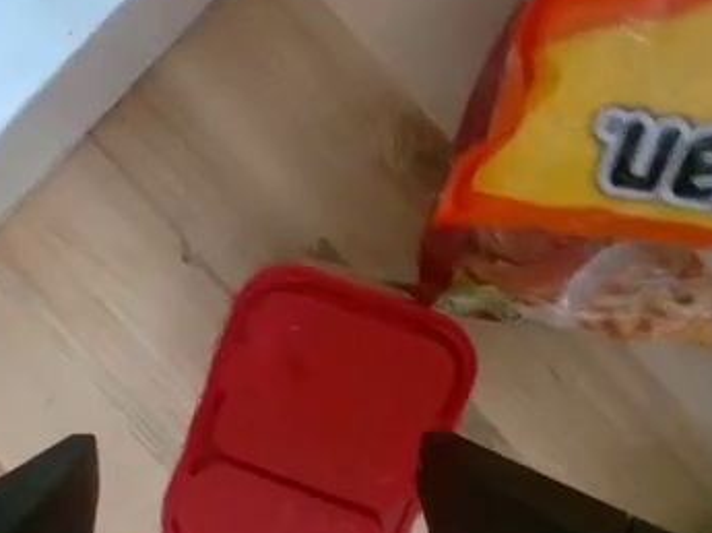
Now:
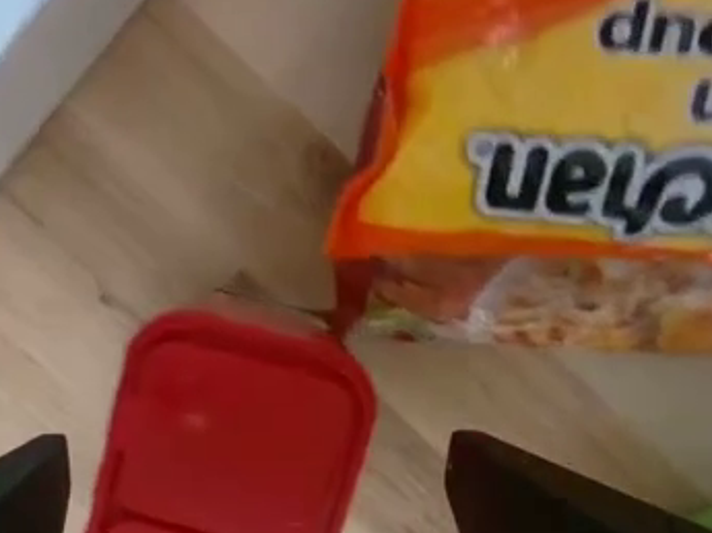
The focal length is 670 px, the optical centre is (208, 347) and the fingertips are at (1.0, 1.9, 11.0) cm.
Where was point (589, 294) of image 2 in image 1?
[687, 286]
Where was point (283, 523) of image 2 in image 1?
[371, 477]
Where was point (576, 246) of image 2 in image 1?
[694, 232]
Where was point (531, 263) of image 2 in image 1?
[632, 250]
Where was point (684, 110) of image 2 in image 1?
out of view
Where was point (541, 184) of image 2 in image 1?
[667, 166]
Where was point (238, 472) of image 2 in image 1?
[334, 424]
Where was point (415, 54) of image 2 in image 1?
[549, 26]
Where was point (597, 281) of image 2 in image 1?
[697, 274]
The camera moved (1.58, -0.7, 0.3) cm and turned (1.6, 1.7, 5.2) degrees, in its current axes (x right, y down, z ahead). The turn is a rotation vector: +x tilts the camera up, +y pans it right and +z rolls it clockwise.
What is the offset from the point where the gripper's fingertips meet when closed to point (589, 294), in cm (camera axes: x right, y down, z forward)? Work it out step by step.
In image 1: (687, 286)
Lens distortion: small
Corrected for the turn = (687, 286) rotated by (-1.6, -1.7, -5.2) degrees = (650, 265)
Shift in x = 650 - 589 = 61 px
Pixels from centre = 650 - 208 = 442 px
Depth = (focal length * move right - pixels from centre * move ahead) / shift = (670 * 1.58 - 442 * 0.3) / 61 = (1058.6 - 132.6) / 61 = 926 / 61 = 15.2 cm
Right of the camera = (x - centre x) * depth / focal length = (589 - 208) * 15.2 / 670 = 8.6 cm
Down from the camera = (y - centre y) * depth / focal length = (294 - 347) * 15.2 / 670 = -1.2 cm
From the fingertips = (right, down, depth) - fingertips = (8.6, -1.2, 15.2) - (1.0, 1.9, 11.0) = (7.6, -3.1, 4.2) cm
Is that point where the fingertips would close? no
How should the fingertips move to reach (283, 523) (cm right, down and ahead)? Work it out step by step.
In image 1: (371, 477)
Lens distortion: small
Corrected for the turn = (371, 477) rotated by (-1.6, -1.7, -5.2) degrees = (363, 481)
Shift in x = 363 - 283 = 80 px
Pixels from centre = 363 - 208 = 155 px
Depth = (focal length * move right - pixels from centre * move ahead) / shift = (670 * 1.58 - 155 * 0.3) / 80 = (1058.6 - 46.5) / 80 = 1012.1 / 80 = 12.7 cm
Right of the camera = (x - centre x) * depth / focal length = (283 - 208) * 12.7 / 670 = 1.4 cm
Down from the camera = (y - centre y) * depth / focal length = (523 - 347) * 12.7 / 670 = 3.3 cm
From the fingertips = (right, down, depth) - fingertips = (1.4, 3.3, 12.7) - (1.0, 1.9, 11.0) = (0.4, 1.4, 1.7) cm
Is that point where the fingertips would close? no
